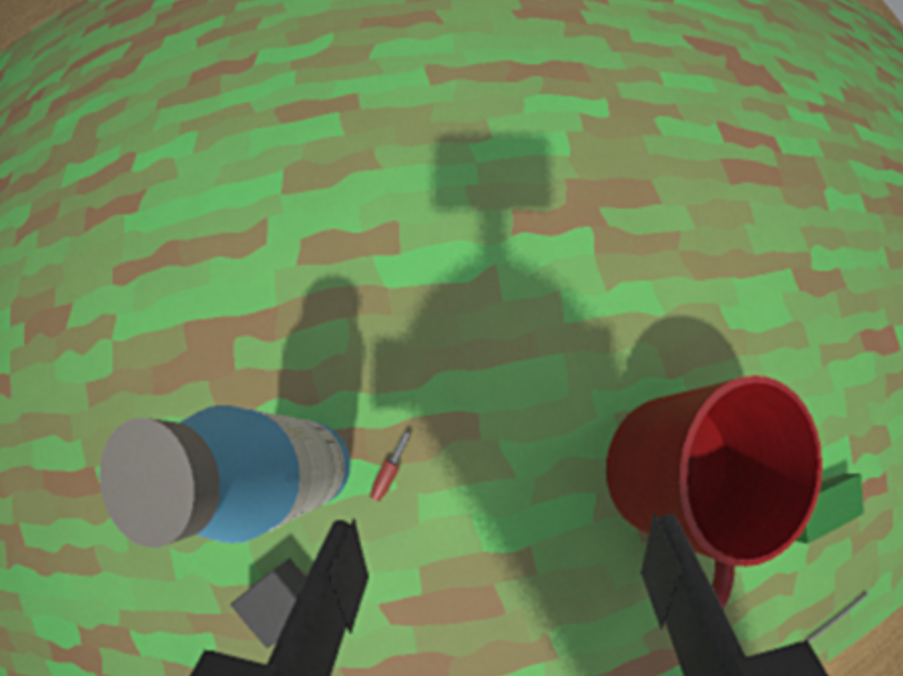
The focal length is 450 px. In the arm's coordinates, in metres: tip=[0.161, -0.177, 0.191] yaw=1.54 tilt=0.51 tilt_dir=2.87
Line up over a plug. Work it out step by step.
Plug: at (388, 470)
Where the gripper would land: (474, 499)
Error right in the image ≈ -0.044 m
Error up in the image ≈ 0.016 m
Image right, in the arm's axes = (cos(yaw), sin(yaw)) = (cos(1.54), sin(1.54)) = (0.031, 1.000)
Image up, in the arm's axes = (-sin(yaw), cos(yaw)) = (-1.000, 0.031)
Move = error right × image right + error up × image up = -0.044 × (0.031, 1.000) + 0.016 × (-1.000, 0.031) = (-0.017, -0.044) m
Target = tip + move = (0.161, -0.177) + (-0.017, -0.044) = (0.144, -0.221) m
Distance to move = √((-0.017)² + (-0.044)²) = 0.047 m
Lined up before the move (within 0.02 m)? 0.047 ≥ 0.02, so no
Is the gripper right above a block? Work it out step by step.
Block: at (269, 602)
Where the gripper would land: (474, 499)
Error right in the image ≈ -0.103 m
Error up in the image ≈ -0.050 m
Image right, in the arm's axes = (cos(yaw), sin(yaw)) = (cos(1.54), sin(1.54)) = (0.031, 1.000)
Image up, in the arm's axes = (-sin(yaw), cos(yaw)) = (-1.000, 0.031)
Move = error right × image right + error up × image up = -0.103 × (0.031, 1.000) + (-0.050) × (-1.000, 0.031) = (0.047, -0.105) m
Target = tip + move = (0.161, -0.177) + (0.047, -0.105) = (0.208, -0.282) m
Distance to move = √(0.047² + (-0.105)²) = 0.115 m
Lined up (within 0.02 m)? 0.115 ≥ 0.02, so no
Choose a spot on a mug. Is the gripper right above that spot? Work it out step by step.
Mug: at (727, 470)
Where the gripper would land: (474, 499)
Error right in the image ≈ 0.147 m
Error up in the image ≈ 0.007 m
Image right, in the arm's axes = (cos(yaw), sin(yaw)) = (cos(1.54), sin(1.54)) = (0.031, 1.000)
Image up, in the arm's axes = (-sin(yaw), cos(yaw)) = (-1.000, 0.031)
Move = error right × image right + error up × image up = 0.147 × (0.031, 1.000) + 0.007 × (-1.000, 0.031) = (-0.002, 0.147) m
Target = tip + move = (0.161, -0.177) + (-0.002, 0.147) = (0.159, -0.030) m
Distance to move = √((-0.002)² + 0.147²) = 0.147 m
Lined up (within 0.02 m)? 0.147 ≥ 0.02, so no
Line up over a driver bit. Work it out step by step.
Driver bit: at (837, 616)
Where the gripper would land: (474, 499)
Error right in the image ≈ 0.266 m
Error up in the image ≈ -0.122 m
Image right, in the arm's axes = (cos(yaw), sin(yaw)) = (cos(1.54), sin(1.54)) = (0.031, 1.000)
Image up, in the arm's axes = (-sin(yaw), cos(yaw)) = (-1.000, 0.031)
Move = error right × image right + error up × image up = 0.266 × (0.031, 1.000) + (-0.122) × (-1.000, 0.031) = (0.130, 0.262) m
Target = tip + move = (0.161, -0.177) + (0.130, 0.262) = (0.291, 0.085) m
Distance to move = √(0.130² + 0.262²) = 0.292 m
Lined up before the move (within 0.02 m)? 0.292 ≥ 0.02, so no
